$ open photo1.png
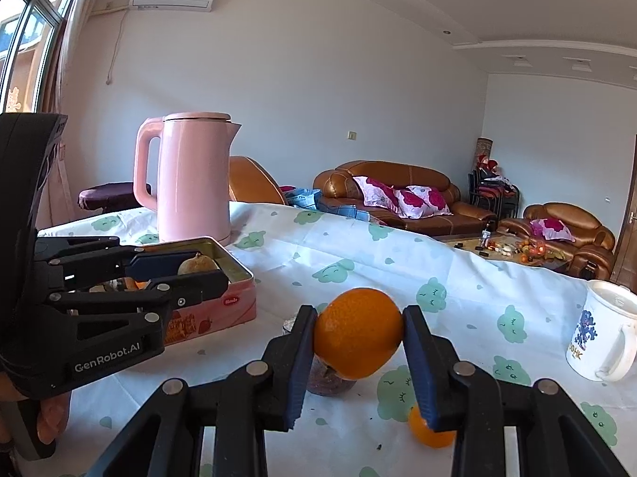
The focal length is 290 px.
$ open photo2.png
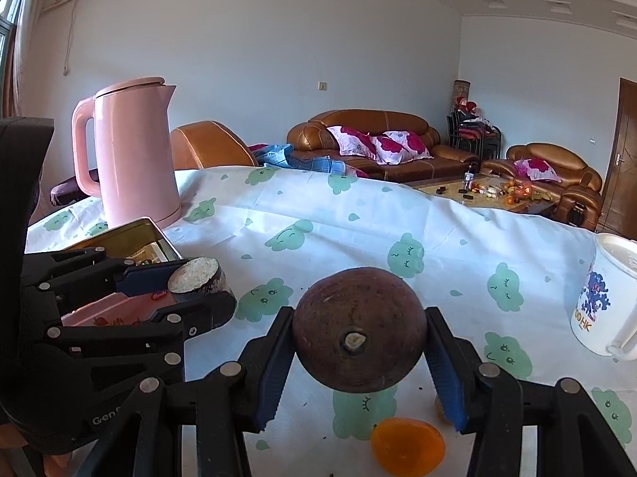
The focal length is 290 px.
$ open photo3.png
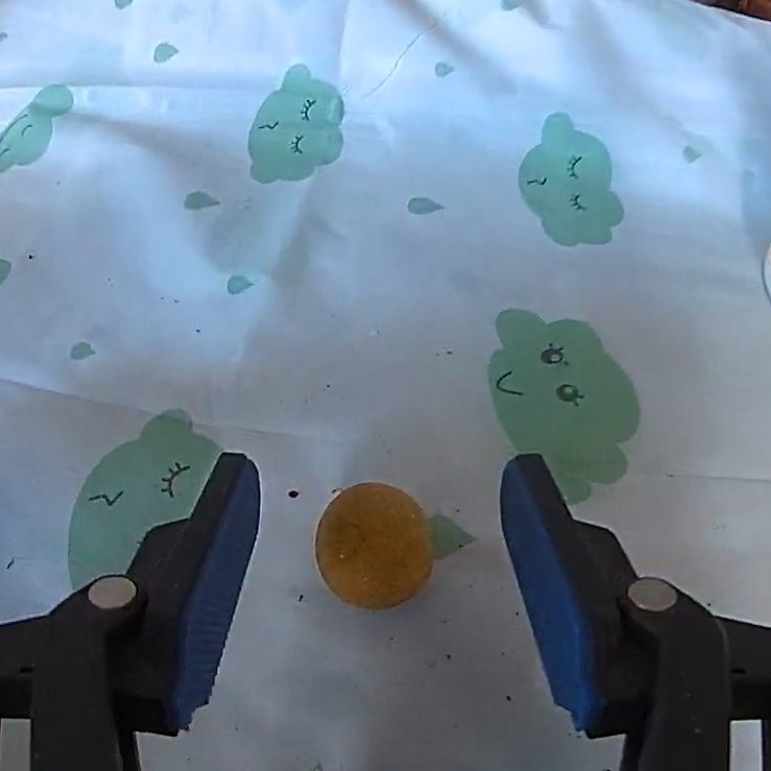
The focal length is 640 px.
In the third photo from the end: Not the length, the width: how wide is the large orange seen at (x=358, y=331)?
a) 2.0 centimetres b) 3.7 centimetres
b) 3.7 centimetres
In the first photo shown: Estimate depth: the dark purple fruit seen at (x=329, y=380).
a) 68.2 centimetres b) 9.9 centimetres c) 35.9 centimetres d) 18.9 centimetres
d) 18.9 centimetres
